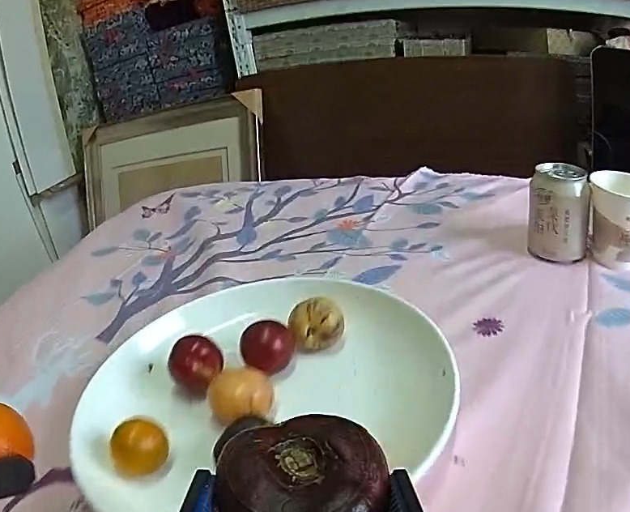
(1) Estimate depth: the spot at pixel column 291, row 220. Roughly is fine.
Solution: Around 65 centimetres.
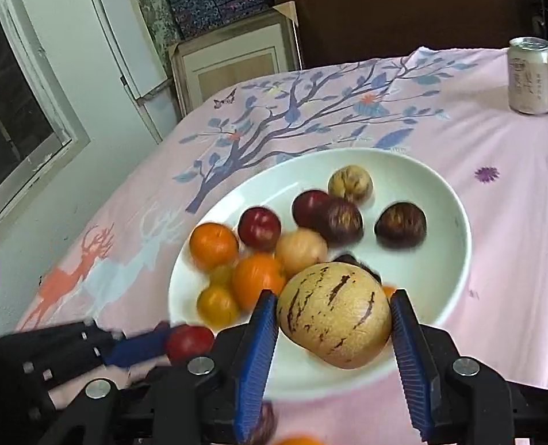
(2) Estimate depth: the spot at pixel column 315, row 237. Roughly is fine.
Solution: Around 29 centimetres.
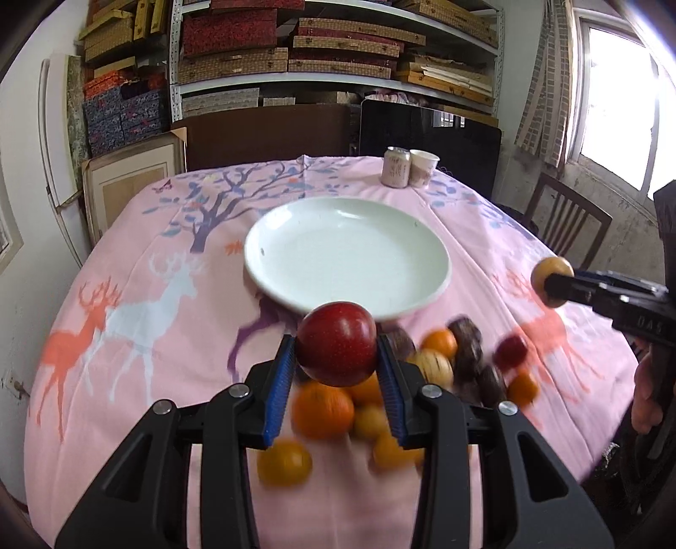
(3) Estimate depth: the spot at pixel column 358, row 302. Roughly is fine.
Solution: Around 28 centimetres.
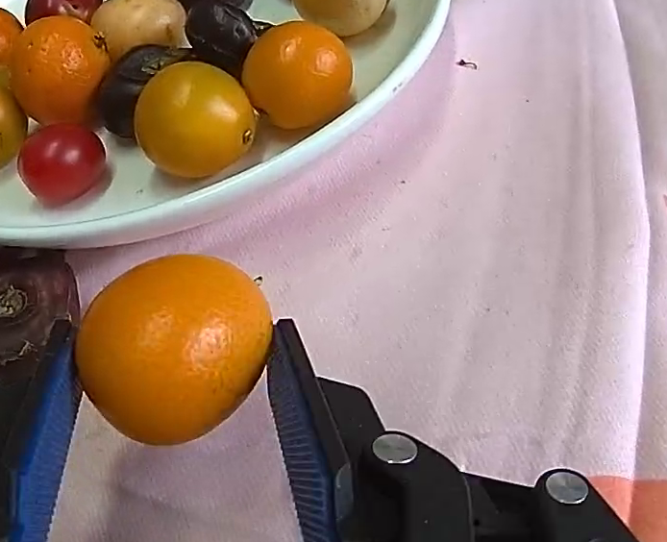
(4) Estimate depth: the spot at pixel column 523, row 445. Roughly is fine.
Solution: Around 14 centimetres.
